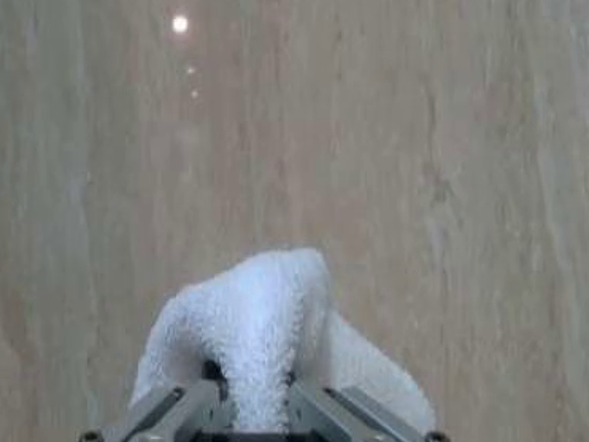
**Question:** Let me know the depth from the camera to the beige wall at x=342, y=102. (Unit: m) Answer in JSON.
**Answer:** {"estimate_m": 0.327}

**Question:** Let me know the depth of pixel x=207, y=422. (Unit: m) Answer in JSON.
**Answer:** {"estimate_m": 0.158}

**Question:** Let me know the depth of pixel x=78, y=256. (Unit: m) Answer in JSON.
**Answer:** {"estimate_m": 0.304}

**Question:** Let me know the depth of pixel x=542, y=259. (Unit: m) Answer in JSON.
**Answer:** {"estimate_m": 0.340}

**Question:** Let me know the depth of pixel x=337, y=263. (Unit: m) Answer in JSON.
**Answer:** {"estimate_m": 0.324}

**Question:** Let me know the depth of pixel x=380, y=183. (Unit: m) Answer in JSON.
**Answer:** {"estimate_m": 0.329}

